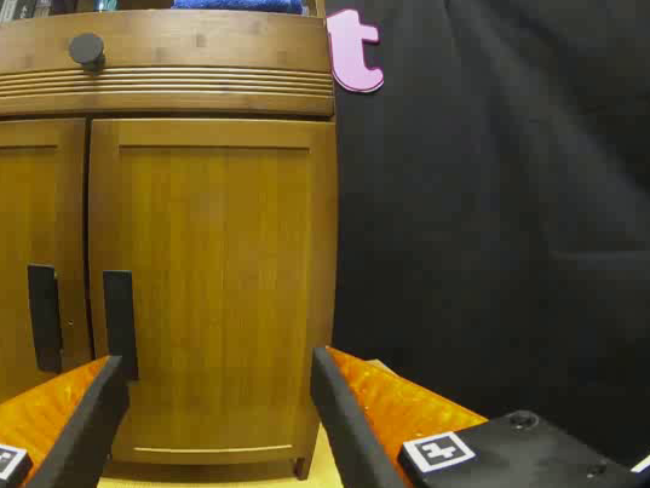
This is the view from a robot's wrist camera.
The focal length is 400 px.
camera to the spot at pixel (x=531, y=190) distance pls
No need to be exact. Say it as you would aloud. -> Eighty-two centimetres.
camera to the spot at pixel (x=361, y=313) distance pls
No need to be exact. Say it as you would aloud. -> One hundred eight centimetres.
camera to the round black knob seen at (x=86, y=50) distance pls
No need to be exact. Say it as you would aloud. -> Thirty-one centimetres.
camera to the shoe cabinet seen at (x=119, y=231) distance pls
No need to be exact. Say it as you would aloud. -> Thirty-eight centimetres.
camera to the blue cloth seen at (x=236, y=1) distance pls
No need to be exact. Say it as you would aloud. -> Forty-two centimetres.
